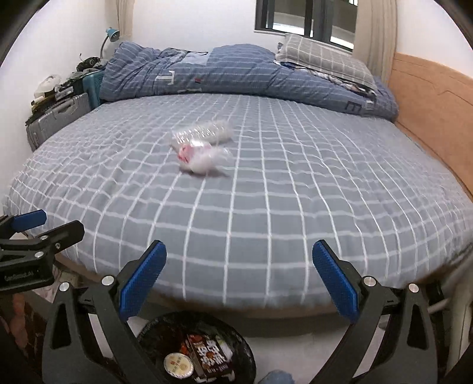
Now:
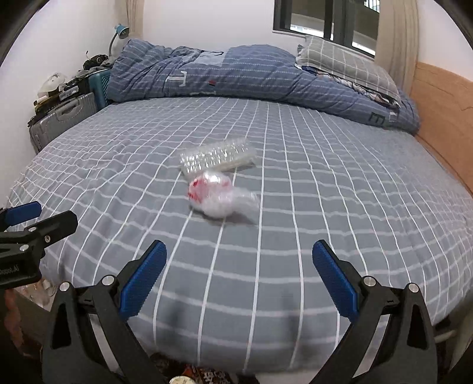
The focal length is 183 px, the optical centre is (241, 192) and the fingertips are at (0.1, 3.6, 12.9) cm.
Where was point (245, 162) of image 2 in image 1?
[224, 138]
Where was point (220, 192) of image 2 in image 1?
[203, 152]
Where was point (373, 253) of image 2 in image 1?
[344, 216]
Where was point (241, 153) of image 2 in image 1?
[221, 130]
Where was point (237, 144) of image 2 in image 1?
[217, 124]
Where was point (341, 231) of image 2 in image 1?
[310, 196]
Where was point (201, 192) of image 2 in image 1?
[188, 153]
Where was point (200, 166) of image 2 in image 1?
[188, 139]
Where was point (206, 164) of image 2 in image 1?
[192, 138]
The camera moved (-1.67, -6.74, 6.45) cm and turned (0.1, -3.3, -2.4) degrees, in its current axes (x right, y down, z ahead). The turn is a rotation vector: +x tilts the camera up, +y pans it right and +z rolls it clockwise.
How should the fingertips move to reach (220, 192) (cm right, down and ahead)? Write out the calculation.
In image 1: (203, 152)
Lens distortion: small
Without the rotation = (203, 152) rotated by (-0.1, 3.3, 2.4) degrees = (216, 151)
Shift in y = 151 − 192 = -41 px
Pixels from centre = 151 − 192 = -41 px
Depth = (focal length × move down − pixels from centre × move ahead) / shift = (183 × (-6.74) − (-41) × 6.45) / (-41) = (-1233.42 − (-264.45)) / (-41) = -968.97 / (-41) = 23.6 cm
Right of the camera = (x − centre x) × depth / focal length = (220 − 241) × 23.6 / 183 = -2.7 cm
Down from the camera = (y − centre y) × depth / focal length = (192 − 192) × 23.6 / 183 = 0.0 cm
Offset = (right, down, depth) − fingertips = (-2.7, 0.0, 23.6) − (0.1, 3.6, 12.9) = (-2.8, -3.6, 10.7) cm
Would the fingertips close on that exact spot? no
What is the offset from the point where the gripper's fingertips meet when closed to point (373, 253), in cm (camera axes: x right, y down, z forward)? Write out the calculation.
In image 1: (344, 216)
Lens distortion: too large to triangulate
Depth ≈ 19.9 cm
Right of the camera ≈ 18.8 cm
Down from the camera ≈ 8.7 cm
Offset = (right, down, depth) − fingertips = (18.8, 8.7, 19.9) − (0.1, 3.6, 12.9) = (18.7, 5.1, 7.0) cm
Would the fingertips close on that exact spot? no
